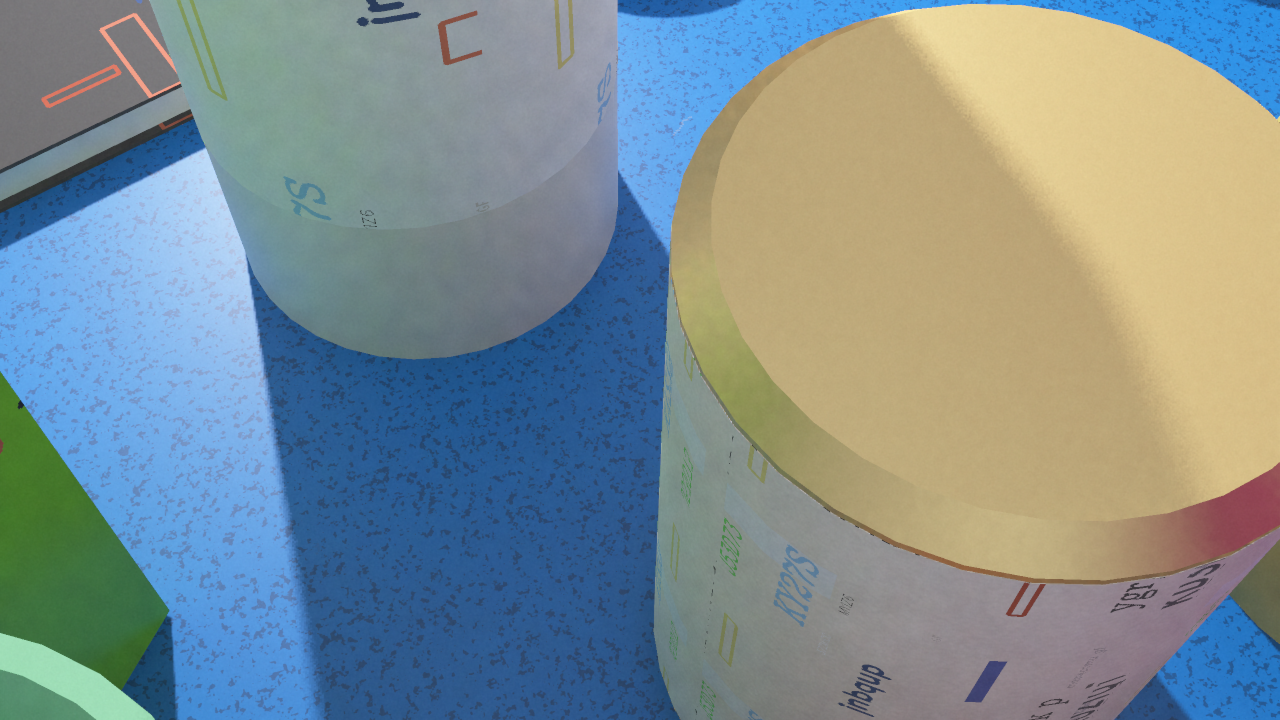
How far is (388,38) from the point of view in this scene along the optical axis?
0.645ft

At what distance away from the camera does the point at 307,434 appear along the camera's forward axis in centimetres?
25.7

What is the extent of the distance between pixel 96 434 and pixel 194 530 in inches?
1.12

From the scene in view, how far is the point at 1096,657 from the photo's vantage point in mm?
147

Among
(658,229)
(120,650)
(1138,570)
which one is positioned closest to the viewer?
(1138,570)

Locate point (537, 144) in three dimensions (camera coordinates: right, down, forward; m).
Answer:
(-0.017, -0.035, 0.229)

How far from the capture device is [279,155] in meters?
0.22

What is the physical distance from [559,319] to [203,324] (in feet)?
0.22

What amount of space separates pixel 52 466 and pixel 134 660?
2.12 inches

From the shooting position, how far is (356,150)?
216mm

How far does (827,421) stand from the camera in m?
0.13

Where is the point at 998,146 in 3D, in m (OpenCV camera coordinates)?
(0.038, -0.023, 0.151)

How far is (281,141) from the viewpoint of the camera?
218mm

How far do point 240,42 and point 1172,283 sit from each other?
0.13 metres

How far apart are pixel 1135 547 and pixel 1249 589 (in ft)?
0.41

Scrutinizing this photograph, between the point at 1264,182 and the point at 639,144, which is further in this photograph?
the point at 639,144

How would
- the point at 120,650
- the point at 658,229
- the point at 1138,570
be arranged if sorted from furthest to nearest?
the point at 658,229, the point at 120,650, the point at 1138,570

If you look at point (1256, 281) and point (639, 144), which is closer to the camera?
point (1256, 281)

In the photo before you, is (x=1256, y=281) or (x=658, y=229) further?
(x=658, y=229)

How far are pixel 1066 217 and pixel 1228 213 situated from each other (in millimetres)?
17

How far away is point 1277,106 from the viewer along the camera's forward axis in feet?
0.99

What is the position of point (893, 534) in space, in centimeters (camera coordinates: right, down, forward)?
(2.3, 1.6, 13.1)

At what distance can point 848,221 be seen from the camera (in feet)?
0.48
